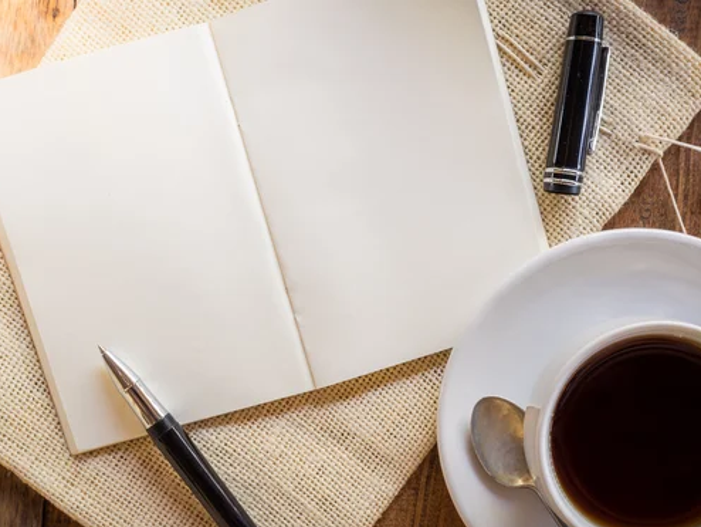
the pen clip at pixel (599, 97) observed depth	479 millimeters
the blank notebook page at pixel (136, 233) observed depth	481 millimeters
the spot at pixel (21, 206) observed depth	482 millimeters
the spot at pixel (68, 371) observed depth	485 millimeters
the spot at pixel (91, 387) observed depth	486 millimeters
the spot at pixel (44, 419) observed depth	489 millimeters
